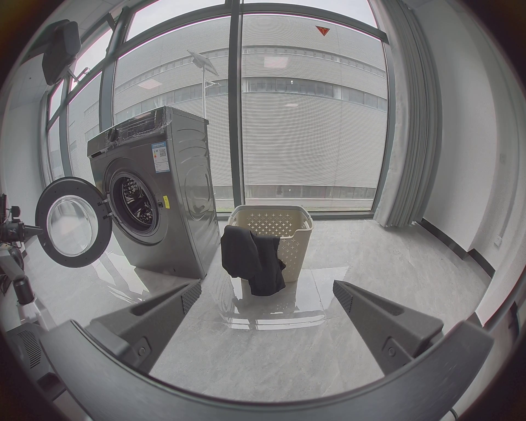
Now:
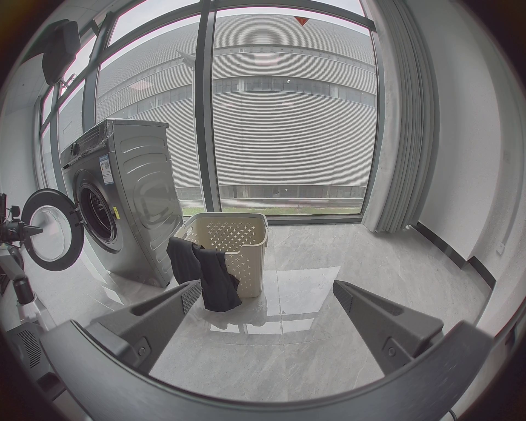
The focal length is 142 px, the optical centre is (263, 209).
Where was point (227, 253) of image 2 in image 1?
[281, 238]
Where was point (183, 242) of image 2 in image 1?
[242, 229]
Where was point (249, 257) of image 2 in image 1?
[300, 241]
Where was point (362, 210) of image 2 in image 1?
[373, 207]
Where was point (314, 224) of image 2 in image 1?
[331, 219]
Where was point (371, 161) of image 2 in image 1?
[382, 163]
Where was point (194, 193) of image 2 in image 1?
[220, 190]
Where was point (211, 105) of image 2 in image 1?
[241, 106]
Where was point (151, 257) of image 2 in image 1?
[195, 248]
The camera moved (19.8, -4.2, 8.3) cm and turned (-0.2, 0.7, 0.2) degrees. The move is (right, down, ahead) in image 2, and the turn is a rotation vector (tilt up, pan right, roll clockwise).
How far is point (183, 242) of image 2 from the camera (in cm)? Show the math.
Match in image 1: (242, 229)
Lens distortion: too large to triangulate
Estimated depth ≈ 47.3 cm
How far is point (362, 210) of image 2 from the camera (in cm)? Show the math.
Match in image 1: (373, 207)
Lens distortion: too large to triangulate
Estimated depth ≈ 132.0 cm
